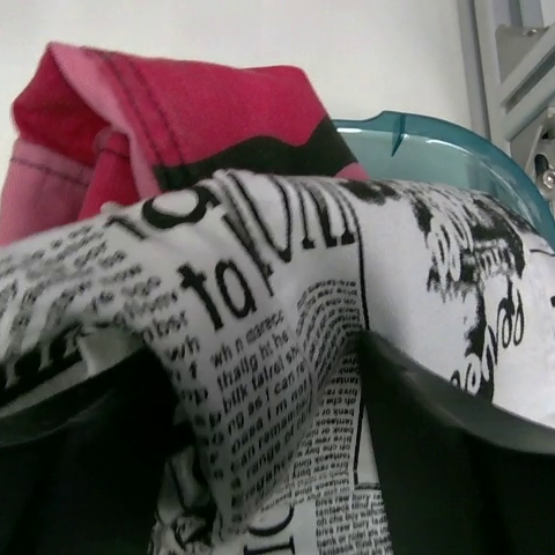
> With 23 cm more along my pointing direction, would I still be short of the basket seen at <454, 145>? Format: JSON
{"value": false}
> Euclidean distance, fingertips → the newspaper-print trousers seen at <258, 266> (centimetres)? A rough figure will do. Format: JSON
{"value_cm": 5}
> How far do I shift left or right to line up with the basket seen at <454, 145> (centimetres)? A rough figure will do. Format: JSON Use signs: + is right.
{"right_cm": 9}
